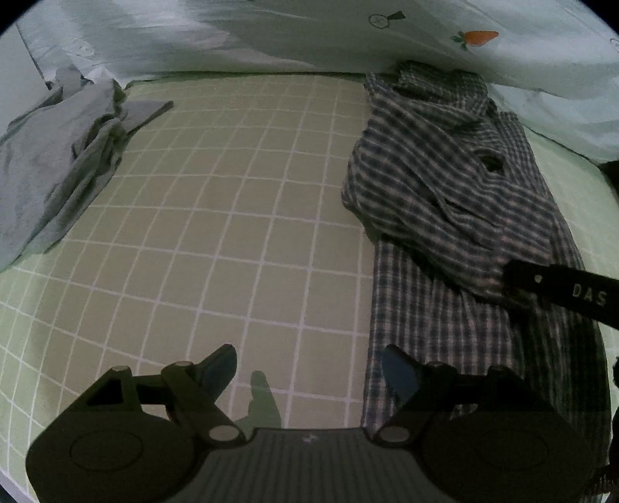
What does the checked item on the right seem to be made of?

It seems to be made of soft woven fabric.

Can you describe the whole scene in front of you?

Your dark gripper is at the bottom of the view, over a flat surface with a pale grid pattern on a greenish background. A dark checked garment lies partly folded on the right, and a crumpled plain grey cloth is on the left. Behind them hangs a whitish sheet printed with small pictures, including a carrot.

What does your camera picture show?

It shows a dark plaid garment and a crumpled grey cloth lying on a grid-patterned surface, with your black gripper in the foreground.

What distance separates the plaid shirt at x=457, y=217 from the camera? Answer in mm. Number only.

190

